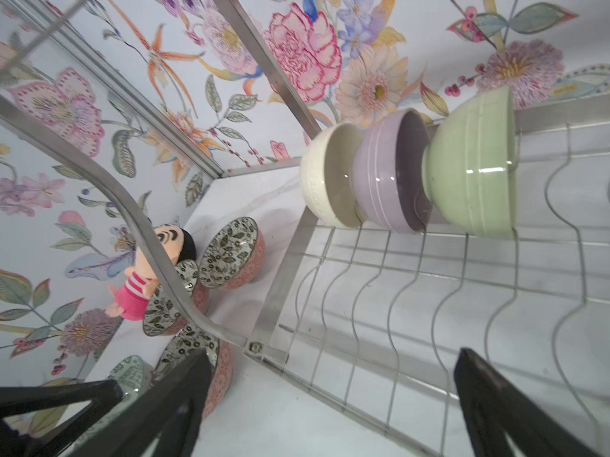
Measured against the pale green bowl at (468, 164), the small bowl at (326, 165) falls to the left in the image.
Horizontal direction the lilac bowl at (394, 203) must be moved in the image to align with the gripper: left.
